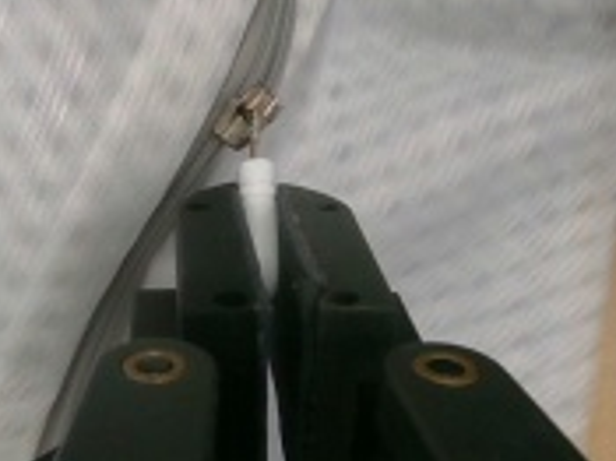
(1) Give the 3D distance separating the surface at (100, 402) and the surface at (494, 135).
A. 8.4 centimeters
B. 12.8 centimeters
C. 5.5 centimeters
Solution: B
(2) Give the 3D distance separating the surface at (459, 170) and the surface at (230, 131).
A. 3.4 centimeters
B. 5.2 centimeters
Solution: B
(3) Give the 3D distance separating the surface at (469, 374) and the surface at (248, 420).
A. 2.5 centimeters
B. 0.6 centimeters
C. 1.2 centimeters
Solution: A
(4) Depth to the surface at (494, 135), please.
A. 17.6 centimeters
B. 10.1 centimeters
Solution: A
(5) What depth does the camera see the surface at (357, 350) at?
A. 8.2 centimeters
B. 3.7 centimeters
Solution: A
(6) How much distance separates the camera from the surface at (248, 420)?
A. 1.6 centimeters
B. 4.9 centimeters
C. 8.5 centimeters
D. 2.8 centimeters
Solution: C
